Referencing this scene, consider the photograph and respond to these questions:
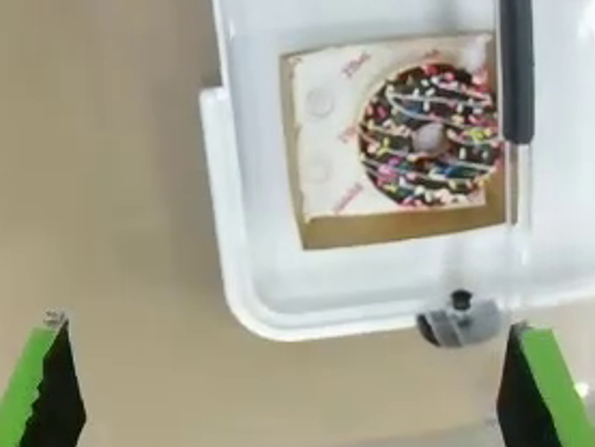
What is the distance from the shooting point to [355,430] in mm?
600

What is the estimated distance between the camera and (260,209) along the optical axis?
0.508m

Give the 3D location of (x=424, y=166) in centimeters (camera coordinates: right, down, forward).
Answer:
(7.8, -3.4, 47.6)

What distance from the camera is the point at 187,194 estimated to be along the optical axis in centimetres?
51.4

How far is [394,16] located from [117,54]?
17.7 cm

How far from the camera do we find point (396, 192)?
485mm

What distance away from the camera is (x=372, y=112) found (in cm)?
47.1

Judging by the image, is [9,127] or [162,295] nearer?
[9,127]

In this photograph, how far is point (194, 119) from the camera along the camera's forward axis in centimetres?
49.5

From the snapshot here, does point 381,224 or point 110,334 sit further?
point 110,334

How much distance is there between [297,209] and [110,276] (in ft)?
0.461

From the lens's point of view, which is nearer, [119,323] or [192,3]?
[192,3]

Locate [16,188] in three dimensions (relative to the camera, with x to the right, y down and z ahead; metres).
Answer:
(-0.190, -0.022, 0.504)

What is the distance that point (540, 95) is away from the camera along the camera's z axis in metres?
0.500

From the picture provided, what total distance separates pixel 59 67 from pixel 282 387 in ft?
0.927

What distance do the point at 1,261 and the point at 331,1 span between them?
0.290 m

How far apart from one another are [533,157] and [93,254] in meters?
0.310

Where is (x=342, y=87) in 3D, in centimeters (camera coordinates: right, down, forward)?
(2.8, -8.4, 47.4)

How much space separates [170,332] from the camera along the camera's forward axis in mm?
552

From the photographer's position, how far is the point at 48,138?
493mm

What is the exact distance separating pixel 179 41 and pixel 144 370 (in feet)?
0.800
